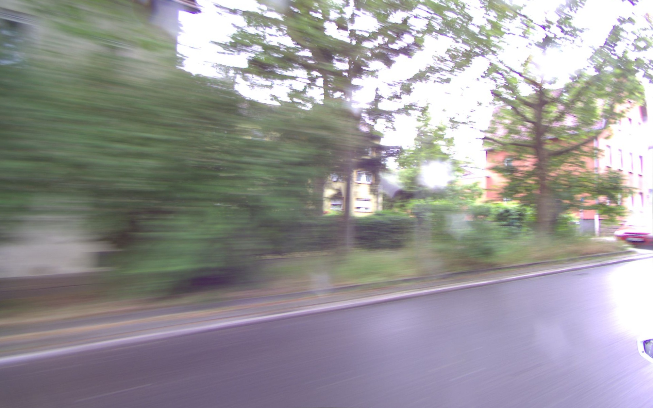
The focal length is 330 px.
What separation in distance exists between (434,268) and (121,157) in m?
5.69

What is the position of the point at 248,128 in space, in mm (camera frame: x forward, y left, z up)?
(4628, 1117, 1039)

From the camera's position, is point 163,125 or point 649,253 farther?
point 649,253

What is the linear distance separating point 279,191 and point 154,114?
6.47ft

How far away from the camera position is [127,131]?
13.0 feet

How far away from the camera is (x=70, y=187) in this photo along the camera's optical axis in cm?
377

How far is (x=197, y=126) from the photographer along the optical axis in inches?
168

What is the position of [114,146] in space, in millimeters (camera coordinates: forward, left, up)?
(3932, 2517, 682)

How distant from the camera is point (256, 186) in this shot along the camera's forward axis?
4.37 metres

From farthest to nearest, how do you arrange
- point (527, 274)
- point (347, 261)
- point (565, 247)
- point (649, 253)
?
1. point (649, 253)
2. point (565, 247)
3. point (527, 274)
4. point (347, 261)

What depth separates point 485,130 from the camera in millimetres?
13769

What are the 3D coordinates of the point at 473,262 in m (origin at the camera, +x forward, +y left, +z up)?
(7.60, -3.28, -1.23)

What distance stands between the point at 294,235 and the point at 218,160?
5.55ft

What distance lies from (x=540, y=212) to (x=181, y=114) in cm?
1156

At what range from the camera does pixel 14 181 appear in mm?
3484

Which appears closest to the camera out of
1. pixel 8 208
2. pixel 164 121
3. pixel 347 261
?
pixel 8 208

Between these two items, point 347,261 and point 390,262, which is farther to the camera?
point 390,262

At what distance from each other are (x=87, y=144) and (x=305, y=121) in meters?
2.74

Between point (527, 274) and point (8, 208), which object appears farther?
point (527, 274)

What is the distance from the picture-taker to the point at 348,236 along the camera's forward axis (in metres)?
7.19

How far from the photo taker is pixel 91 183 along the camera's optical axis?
3.67m

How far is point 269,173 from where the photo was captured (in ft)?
15.0

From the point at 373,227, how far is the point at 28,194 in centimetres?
1165
